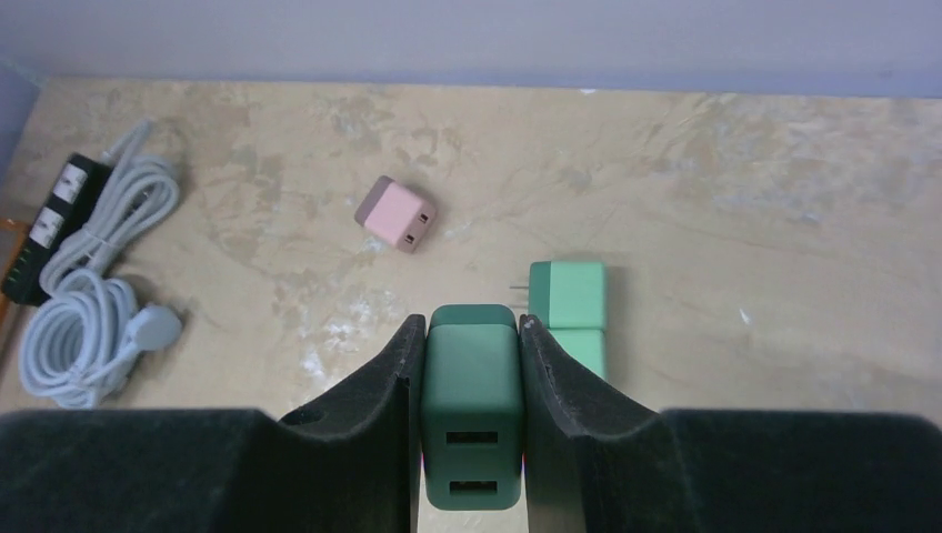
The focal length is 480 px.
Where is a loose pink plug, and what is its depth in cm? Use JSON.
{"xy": [396, 213], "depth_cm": 34.2}
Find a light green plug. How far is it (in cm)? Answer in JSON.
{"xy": [568, 302], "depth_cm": 28.4}
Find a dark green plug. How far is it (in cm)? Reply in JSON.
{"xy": [471, 405], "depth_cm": 10.4}
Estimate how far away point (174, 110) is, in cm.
50.0
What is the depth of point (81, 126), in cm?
55.3
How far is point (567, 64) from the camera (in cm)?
32.9
